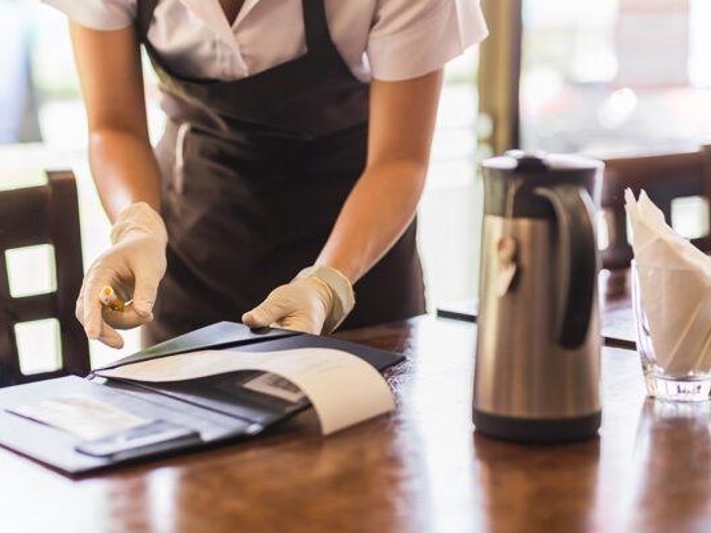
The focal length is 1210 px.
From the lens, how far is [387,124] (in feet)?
5.71

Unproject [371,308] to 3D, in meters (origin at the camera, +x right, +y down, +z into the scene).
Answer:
(0.03, 0.07, 1.90)

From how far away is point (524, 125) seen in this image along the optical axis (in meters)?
4.00

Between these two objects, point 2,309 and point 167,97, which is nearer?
point 2,309

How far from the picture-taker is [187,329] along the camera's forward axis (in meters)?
1.89

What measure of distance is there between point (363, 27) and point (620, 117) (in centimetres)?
254

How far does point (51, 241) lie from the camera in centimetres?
156

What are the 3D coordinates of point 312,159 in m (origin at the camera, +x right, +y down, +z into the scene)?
(-0.07, -0.17, 1.89)

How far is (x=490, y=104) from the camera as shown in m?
3.96

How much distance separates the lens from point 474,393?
106cm

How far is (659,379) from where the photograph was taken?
1.17 meters

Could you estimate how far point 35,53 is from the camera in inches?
128

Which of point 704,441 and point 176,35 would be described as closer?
point 704,441

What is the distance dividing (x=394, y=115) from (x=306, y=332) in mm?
507

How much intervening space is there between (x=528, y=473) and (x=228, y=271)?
986mm

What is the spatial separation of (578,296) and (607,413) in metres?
0.18

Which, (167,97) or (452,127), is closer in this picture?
(167,97)

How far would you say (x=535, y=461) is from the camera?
99 centimetres

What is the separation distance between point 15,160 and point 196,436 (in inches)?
94.4

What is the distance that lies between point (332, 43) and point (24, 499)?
1050 millimetres

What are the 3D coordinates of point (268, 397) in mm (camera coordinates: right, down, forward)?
(-79, 119, 1098)

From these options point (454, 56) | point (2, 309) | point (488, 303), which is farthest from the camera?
point (454, 56)

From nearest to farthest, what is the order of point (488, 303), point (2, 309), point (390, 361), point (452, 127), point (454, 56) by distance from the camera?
point (488, 303), point (390, 361), point (2, 309), point (454, 56), point (452, 127)
